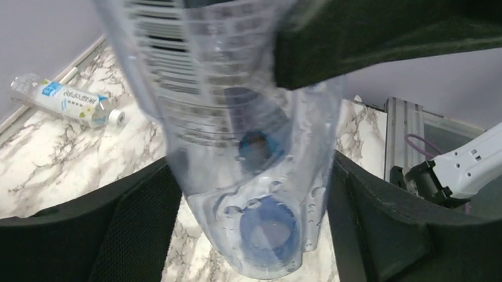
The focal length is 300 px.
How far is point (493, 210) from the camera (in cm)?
61.2
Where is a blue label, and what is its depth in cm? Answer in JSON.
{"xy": [54, 86], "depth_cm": 56.6}
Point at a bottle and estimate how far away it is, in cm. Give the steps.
Position in the image: (80, 106)
Edge pixels: (11, 84), (123, 120)
Span in the image = √((123 − 11)² + (120 − 84)²) = 118 px
True span ≈ 21.1 cm
Depth = focal length × true span / span in the image = 300 × 21.1 / 118 = 53.6 cm
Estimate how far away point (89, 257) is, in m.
0.060
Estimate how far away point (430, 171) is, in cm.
47.1
